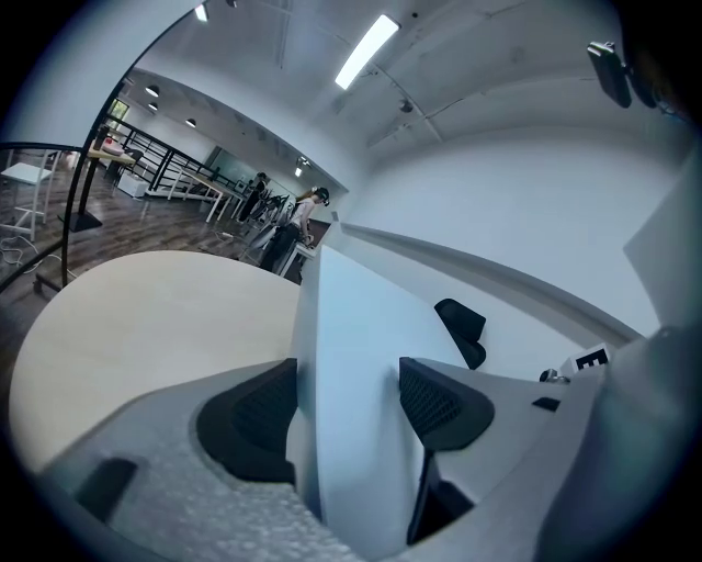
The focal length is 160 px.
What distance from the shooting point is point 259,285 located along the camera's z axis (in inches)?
21.87

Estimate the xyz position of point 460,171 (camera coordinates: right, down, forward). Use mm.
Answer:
(1120, -1028, 1299)

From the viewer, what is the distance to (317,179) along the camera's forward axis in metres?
4.39

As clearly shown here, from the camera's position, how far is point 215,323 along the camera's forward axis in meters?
0.28

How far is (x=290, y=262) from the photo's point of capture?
2117mm

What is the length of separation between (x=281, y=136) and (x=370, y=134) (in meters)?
1.71

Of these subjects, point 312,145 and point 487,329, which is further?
point 312,145

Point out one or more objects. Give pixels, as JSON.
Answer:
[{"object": "tabletop", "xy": [144, 319]}, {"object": "folder", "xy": [352, 361]}, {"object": "hall", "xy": [263, 202]}]

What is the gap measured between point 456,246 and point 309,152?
2980 millimetres

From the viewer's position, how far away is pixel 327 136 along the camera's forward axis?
260.6cm

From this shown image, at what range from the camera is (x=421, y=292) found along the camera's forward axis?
1.31 meters

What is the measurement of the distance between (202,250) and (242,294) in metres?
2.20

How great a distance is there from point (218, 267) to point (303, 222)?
1740mm

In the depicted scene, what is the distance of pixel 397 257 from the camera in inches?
68.15

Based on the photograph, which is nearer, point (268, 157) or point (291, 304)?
point (291, 304)

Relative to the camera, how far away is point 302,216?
203.1 cm

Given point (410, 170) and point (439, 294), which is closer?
point (439, 294)

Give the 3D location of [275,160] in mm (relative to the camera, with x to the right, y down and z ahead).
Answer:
(-1998, -3228, 3922)
